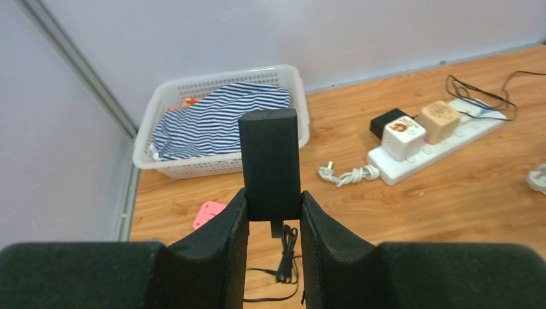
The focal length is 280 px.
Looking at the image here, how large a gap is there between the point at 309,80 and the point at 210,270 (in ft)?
2.428

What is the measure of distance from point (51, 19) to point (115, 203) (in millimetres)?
384

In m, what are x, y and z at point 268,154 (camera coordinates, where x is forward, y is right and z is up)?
(0.119, -0.004, 0.001)

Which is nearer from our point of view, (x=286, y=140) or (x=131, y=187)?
(x=286, y=140)

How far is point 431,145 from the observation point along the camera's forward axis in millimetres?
559

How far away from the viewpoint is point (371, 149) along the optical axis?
0.610 metres

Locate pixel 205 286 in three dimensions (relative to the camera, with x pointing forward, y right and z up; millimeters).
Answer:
(55, -14, -25)

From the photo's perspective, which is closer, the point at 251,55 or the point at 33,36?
the point at 33,36

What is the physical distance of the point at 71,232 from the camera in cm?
48.6

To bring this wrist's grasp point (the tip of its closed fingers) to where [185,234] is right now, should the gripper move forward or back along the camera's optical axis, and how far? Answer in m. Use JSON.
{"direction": "forward", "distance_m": 0.393}

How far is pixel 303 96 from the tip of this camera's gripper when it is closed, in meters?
0.466

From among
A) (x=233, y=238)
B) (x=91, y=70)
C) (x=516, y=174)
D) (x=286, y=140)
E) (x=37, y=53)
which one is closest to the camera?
(x=233, y=238)

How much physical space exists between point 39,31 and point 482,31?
100.7 cm

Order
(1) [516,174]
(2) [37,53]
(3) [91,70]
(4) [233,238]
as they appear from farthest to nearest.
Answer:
(3) [91,70]
(1) [516,174]
(2) [37,53]
(4) [233,238]

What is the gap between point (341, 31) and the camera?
2.144 feet

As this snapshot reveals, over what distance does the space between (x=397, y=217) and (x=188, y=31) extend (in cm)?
56.9

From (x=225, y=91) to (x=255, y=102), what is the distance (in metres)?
0.087

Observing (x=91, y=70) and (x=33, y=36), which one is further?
(x=91, y=70)

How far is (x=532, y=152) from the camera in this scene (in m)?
0.555

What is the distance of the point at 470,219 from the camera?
1.606 feet

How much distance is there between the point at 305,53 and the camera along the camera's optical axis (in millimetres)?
684

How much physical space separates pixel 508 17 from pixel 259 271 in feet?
2.825

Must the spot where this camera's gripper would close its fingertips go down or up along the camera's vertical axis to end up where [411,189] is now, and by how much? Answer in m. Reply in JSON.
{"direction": "down", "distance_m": 0.044}

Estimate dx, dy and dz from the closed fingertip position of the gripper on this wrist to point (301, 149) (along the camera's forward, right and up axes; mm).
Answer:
(485, 55, 36)

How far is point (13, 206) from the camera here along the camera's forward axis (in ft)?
1.302

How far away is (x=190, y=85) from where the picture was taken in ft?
2.233

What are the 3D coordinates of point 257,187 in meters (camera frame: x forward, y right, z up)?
(0.123, -0.009, -0.013)
